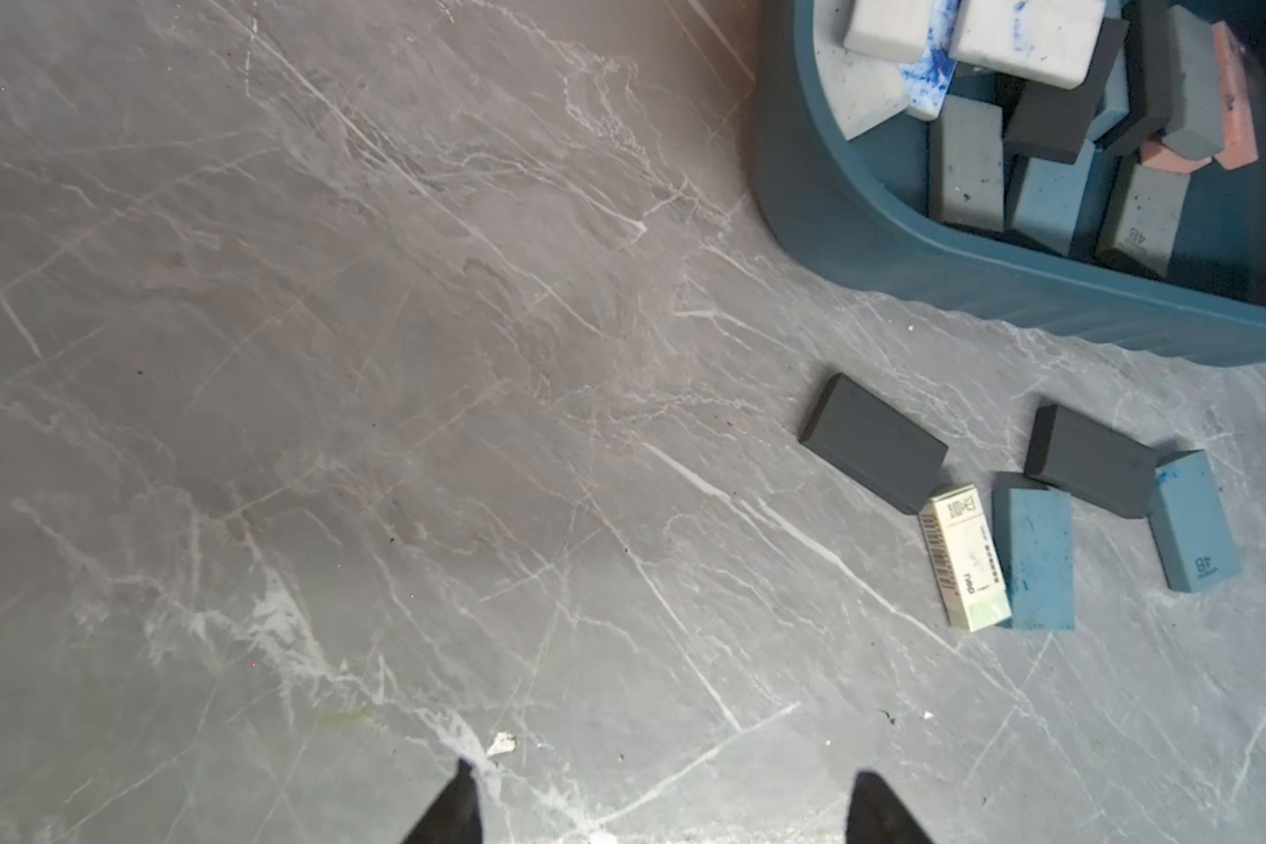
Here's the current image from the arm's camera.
1. The blue eraser at pixel (1188, 514) sits toward which compass direction, west or east, if this photo was taken with the camera level and looking north?
east
2. From the camera's view, to catch the blue eraser at pixel (1188, 514) before it topples sideways into the dark grey eraser at pixel (861, 435), put the support on its right or left side?
left
